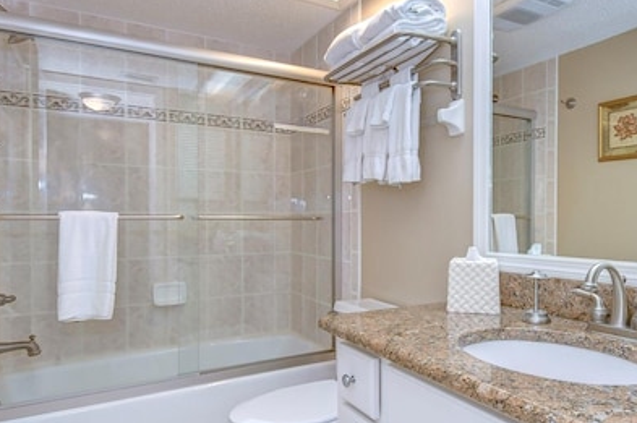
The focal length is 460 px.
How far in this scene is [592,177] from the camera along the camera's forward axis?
3.85ft

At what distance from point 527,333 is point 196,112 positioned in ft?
6.60

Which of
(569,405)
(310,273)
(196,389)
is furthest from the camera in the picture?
(310,273)

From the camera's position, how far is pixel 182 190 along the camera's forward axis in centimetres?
254

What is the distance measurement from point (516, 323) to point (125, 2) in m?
2.45

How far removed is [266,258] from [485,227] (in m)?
1.61

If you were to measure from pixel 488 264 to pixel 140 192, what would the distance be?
192 centimetres

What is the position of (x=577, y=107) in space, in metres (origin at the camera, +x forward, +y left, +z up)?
(1.21, -0.74, 0.29)

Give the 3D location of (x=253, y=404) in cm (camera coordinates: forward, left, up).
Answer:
(165, 22, -68)

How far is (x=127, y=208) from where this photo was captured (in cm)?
252

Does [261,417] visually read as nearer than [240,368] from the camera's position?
Yes

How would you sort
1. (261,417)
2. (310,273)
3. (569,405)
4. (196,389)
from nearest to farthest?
(569,405), (261,417), (196,389), (310,273)

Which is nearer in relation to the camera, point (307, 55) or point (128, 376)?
point (128, 376)

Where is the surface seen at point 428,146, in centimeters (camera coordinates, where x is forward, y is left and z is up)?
(172, -43, 25)

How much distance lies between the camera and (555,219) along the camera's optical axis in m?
1.27

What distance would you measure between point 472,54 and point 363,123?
53 centimetres

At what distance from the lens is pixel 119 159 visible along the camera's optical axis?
2541 mm

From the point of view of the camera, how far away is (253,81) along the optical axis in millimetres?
2484

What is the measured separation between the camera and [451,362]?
855 mm

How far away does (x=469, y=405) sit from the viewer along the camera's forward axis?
0.80m

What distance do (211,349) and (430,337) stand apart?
1656 mm

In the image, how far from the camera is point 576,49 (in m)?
1.20

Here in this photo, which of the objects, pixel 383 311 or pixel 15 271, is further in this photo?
pixel 15 271
